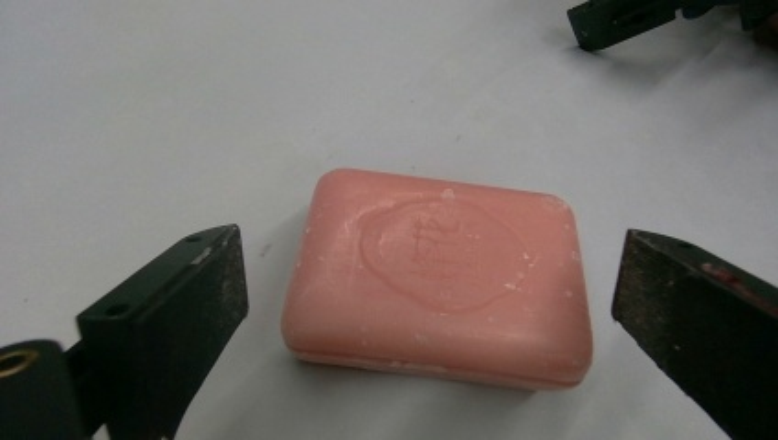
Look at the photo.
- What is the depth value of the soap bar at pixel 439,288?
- 99 millimetres
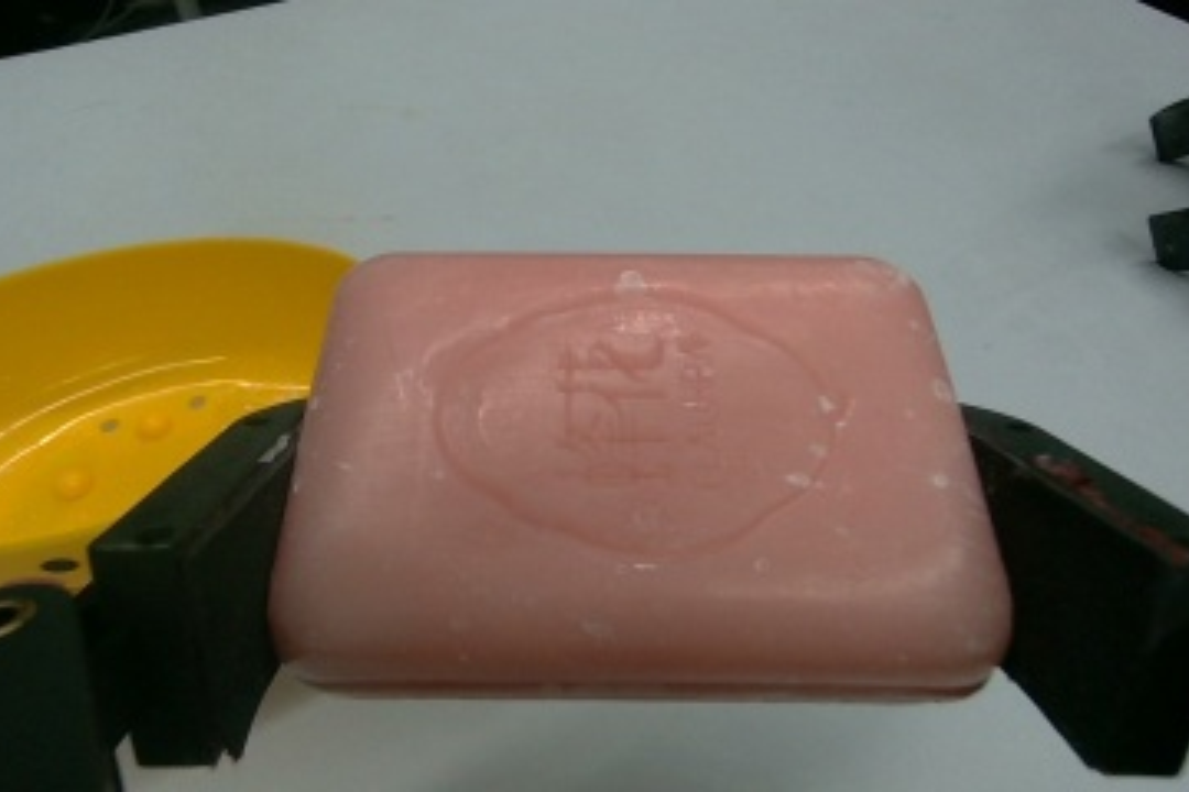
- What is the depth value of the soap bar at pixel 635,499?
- 67 millimetres
